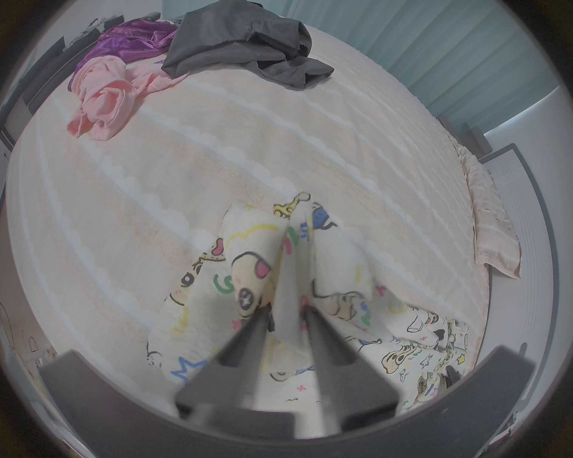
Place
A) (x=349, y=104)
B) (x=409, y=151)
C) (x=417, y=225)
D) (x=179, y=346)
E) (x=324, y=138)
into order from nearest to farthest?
(x=179, y=346) → (x=324, y=138) → (x=417, y=225) → (x=349, y=104) → (x=409, y=151)

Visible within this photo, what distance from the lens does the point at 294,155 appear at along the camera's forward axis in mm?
151

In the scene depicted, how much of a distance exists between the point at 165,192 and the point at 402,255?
268 millimetres

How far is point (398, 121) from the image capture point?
0.902ft

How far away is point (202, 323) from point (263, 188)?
0.116m

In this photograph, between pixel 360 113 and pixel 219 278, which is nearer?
pixel 219 278

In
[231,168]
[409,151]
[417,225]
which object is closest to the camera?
[231,168]

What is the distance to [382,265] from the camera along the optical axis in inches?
6.12

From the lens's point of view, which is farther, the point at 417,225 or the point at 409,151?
the point at 409,151

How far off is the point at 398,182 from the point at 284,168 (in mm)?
183

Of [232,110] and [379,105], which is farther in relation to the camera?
[379,105]

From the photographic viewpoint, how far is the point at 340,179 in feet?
0.532

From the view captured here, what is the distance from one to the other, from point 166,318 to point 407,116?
0.652m

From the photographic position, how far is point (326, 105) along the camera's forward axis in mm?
194

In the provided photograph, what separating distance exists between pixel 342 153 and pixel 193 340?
234 millimetres

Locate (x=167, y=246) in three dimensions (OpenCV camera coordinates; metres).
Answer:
(-0.090, 0.013, 0.100)

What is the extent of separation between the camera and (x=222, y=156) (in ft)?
0.422

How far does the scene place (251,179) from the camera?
0.132 metres

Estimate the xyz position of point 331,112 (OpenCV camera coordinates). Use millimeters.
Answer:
(69, -173, 191)

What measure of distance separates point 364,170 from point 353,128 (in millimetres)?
77

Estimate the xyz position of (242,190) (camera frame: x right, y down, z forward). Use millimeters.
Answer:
(-36, -33, 127)

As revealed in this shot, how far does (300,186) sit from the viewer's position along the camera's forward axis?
144 mm

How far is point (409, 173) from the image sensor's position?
0.219m
